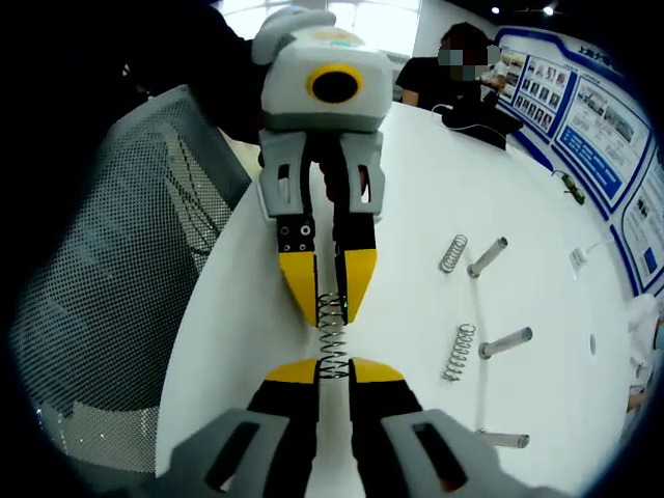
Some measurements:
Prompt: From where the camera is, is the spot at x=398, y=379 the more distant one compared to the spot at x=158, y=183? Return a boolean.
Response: False

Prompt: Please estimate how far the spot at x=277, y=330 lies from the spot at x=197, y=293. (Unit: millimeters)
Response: About 85 mm.

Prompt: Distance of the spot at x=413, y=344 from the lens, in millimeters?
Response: Estimated at 160 mm.

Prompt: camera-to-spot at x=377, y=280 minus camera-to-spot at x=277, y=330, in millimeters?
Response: It's 31 mm farther away.

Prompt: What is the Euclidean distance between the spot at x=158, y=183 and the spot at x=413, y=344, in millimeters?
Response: 275 mm

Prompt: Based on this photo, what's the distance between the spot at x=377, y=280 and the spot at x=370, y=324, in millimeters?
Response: About 41 mm.

